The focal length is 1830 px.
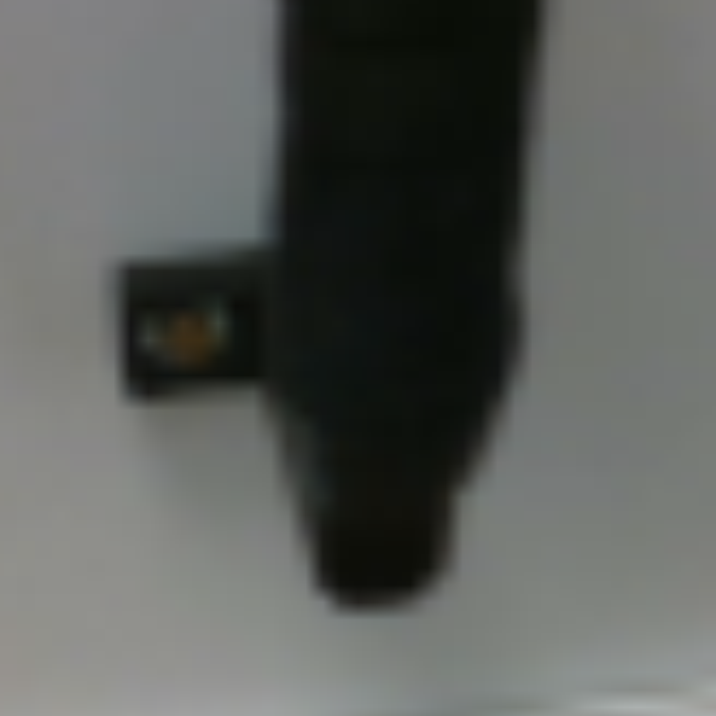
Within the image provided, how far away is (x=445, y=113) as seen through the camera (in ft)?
0.643

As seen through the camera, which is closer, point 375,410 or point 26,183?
point 375,410

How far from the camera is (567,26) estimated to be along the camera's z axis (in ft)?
0.930

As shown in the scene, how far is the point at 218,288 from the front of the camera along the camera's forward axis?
0.933 ft

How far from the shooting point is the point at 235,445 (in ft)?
1.008

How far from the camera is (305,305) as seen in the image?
21.0 centimetres

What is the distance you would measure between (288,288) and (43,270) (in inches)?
3.16

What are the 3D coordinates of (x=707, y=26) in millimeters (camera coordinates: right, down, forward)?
(55, -52, 289)

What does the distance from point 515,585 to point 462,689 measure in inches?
0.96

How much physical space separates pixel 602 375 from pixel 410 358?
0.115 meters

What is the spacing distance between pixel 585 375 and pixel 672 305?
0.019 metres

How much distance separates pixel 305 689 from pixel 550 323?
3.28 inches

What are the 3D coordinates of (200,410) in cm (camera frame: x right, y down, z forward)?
(-2.6, 0.9, 30.2)

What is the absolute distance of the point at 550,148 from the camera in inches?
11.56

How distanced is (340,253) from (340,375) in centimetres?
1.6

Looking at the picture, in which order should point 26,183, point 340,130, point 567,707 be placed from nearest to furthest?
point 340,130
point 26,183
point 567,707

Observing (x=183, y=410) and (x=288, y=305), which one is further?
(x=183, y=410)

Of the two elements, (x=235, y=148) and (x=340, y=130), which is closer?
(x=340, y=130)

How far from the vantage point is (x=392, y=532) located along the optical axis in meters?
0.231

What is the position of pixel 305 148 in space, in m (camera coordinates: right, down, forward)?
(-0.006, -0.023, 0.202)

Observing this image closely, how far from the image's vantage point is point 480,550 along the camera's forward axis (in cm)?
33.1

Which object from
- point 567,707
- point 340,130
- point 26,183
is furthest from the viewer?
point 567,707

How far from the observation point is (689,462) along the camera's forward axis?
33.4cm
